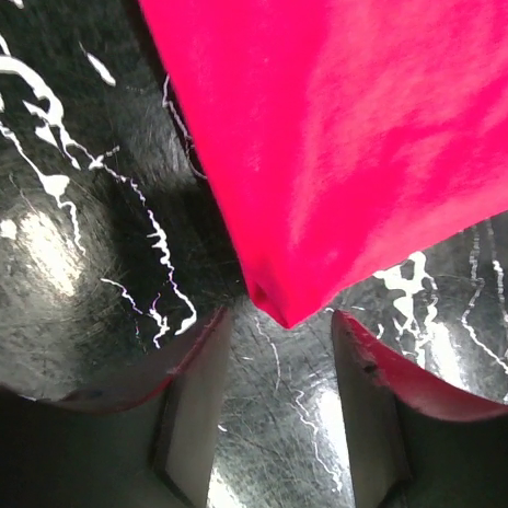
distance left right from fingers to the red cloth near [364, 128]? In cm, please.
Right by 3cm
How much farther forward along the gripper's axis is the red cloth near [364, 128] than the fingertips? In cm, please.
6cm
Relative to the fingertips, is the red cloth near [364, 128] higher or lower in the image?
Higher
